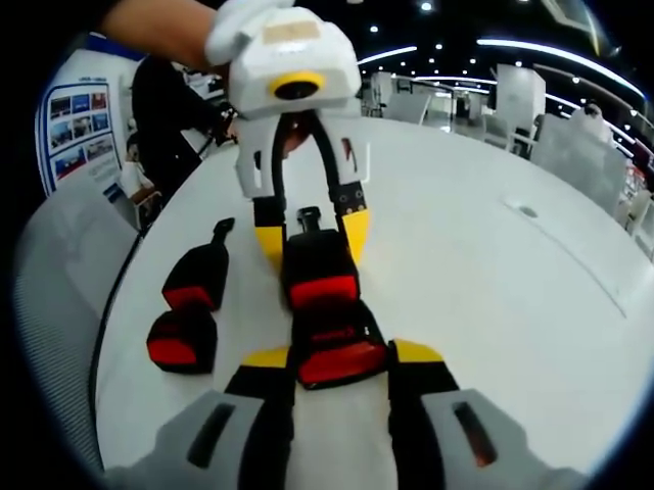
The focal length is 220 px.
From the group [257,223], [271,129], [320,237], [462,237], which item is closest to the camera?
[271,129]

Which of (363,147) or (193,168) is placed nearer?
(363,147)

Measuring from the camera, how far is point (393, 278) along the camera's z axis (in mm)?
168

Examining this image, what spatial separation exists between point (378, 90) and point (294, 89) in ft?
20.113

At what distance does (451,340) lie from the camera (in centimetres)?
11.9

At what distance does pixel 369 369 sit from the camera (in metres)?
0.098

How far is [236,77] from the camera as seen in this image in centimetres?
6.9

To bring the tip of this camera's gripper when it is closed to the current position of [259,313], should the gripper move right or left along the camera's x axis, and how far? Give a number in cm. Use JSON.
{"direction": "left", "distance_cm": 6.1}

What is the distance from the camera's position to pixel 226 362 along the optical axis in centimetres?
11.7

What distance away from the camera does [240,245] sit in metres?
0.221

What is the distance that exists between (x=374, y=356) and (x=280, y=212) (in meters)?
0.112

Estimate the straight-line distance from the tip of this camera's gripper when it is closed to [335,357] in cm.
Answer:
3.0

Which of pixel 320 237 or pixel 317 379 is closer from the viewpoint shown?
pixel 317 379

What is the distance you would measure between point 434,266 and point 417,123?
126.1 centimetres

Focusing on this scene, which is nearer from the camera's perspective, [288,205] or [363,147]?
[363,147]

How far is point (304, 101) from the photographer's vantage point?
0.096 m

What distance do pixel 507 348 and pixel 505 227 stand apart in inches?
6.94

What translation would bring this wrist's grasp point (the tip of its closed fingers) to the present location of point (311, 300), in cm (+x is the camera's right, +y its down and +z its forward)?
(-1.9, -2.9, 0.9)

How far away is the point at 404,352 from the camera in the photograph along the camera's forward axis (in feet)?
0.291

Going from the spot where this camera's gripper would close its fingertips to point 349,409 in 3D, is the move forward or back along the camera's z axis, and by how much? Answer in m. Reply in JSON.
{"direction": "back", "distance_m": 0.032}

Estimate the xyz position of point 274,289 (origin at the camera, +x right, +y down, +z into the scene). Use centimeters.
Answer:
(-4.9, 3.2, 16.9)

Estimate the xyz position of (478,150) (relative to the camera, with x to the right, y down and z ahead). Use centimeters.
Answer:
(49.1, -33.8, 55.7)

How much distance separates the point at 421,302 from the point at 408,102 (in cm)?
155.3

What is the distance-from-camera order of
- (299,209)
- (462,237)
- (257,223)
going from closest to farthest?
(257,223)
(462,237)
(299,209)

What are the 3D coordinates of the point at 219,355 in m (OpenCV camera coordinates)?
(-0.081, 0.074, 0.121)

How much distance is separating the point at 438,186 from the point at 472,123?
568.6 cm

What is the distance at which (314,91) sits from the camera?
0.277 ft
